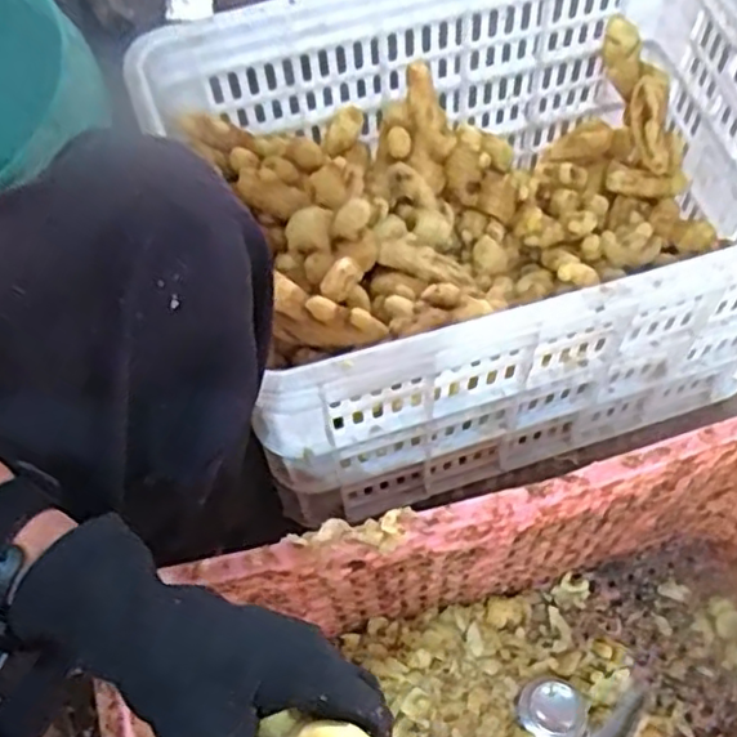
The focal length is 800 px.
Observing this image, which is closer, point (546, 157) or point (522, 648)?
point (522, 648)

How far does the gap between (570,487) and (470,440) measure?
21.7 cm

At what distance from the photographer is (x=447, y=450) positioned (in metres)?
0.724

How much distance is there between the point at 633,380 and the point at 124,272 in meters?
0.503

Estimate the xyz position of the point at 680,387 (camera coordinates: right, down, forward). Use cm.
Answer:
(31.4, 2.0, 78.8)

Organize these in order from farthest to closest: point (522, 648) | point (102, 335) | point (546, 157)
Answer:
point (546, 157) > point (522, 648) > point (102, 335)

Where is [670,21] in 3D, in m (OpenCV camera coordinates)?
(0.293, -0.324, 0.821)

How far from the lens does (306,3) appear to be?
74.9 centimetres

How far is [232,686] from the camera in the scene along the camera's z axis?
322mm

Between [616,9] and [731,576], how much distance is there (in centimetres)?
55.3

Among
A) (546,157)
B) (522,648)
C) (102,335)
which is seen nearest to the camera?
(102,335)

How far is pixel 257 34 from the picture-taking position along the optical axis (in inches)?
29.62

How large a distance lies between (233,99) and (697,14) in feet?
1.408

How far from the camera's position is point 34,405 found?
398 mm

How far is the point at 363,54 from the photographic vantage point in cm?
78.9

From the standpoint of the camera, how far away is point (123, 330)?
39.8cm

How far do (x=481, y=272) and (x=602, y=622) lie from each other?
35.8 cm

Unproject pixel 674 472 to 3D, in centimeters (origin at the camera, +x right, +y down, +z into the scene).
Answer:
(21.2, 7.2, 53.5)

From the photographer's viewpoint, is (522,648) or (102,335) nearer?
(102,335)

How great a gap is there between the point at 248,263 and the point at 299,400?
15.6 cm

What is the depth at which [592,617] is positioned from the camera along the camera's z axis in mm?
715

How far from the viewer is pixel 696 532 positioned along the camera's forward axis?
2.365ft
